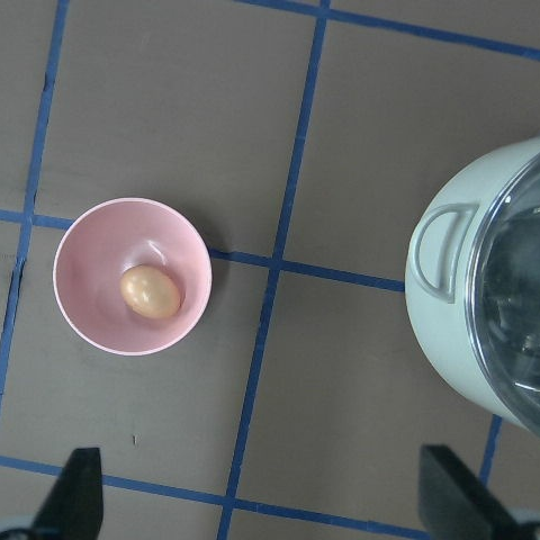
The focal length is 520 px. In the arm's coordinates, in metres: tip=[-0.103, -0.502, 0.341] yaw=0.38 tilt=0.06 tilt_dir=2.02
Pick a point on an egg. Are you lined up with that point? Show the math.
Egg: at (150, 291)
Going straight down, the gripper lands at: (231, 315)
Offset right in the image ≈ -0.072 m
Offset up in the image ≈ 0.027 m
Image right, in the arm's axes = (cos(yaw), sin(yaw)) = (cos(0.38), sin(0.38)) = (0.929, 0.371)
Image up, in the arm's axes = (-sin(yaw), cos(yaw)) = (-0.371, 0.929)
Move = offset right * image right + offset up * image up = -0.072 * (0.929, 0.371) + 0.027 * (-0.371, 0.929) = (-0.077, -0.002) m
Goal = tip + move = (-0.103, -0.502) + (-0.077, -0.002) = (-0.180, -0.504) m
Distance to move = sqrt((-0.077)^2 + (-0.002)^2) = 0.077 m
Lined up (within 0.02 m)? 0.077 >= 0.02, so no
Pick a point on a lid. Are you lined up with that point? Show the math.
Lid: at (520, 284)
Going straight down, the gripper lands at: (231, 315)
Offset right in the image ≈ 0.252 m
Offset up in the image ≈ 0.032 m
Image right, in the arm's axes = (cos(yaw), sin(yaw)) = (cos(0.38), sin(0.38)) = (0.929, 0.371)
Image up, in the arm's axes = (-sin(yaw), cos(yaw)) = (-0.371, 0.929)
Move = offset right * image right + offset up * image up = 0.252 * (0.929, 0.371) + 0.032 * (-0.371, 0.929) = (0.222, 0.123) m
Goal = tip + move = (-0.103, -0.502) + (0.222, 0.123) = (0.119, -0.379) m
Distance to move = sqrt(0.222^2 + 0.123^2) = 0.254 m
Lined up (within 0.02 m)? 0.254 >= 0.02, so no
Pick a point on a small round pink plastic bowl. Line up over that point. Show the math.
Small round pink plastic bowl: at (125, 233)
Going straight down, the gripper lands at: (231, 315)
Offset right in the image ≈ -0.097 m
Offset up in the image ≈ 0.080 m
Image right, in the arm's axes = (cos(yaw), sin(yaw)) = (cos(0.38), sin(0.38)) = (0.929, 0.371)
Image up, in the arm's axes = (-sin(yaw), cos(yaw)) = (-0.371, 0.929)
Move = offset right * image right + offset up * image up = -0.097 * (0.929, 0.371) + 0.080 * (-0.371, 0.929) = (-0.120, 0.038) m
Goal = tip + move = (-0.103, -0.502) + (-0.120, 0.038) = (-0.223, -0.464) m
Distance to move = sqrt((-0.120)^2 + 0.038^2) = 0.126 m
Lined up before the move (within 0.02 m)? 0.126 >= 0.02, so no
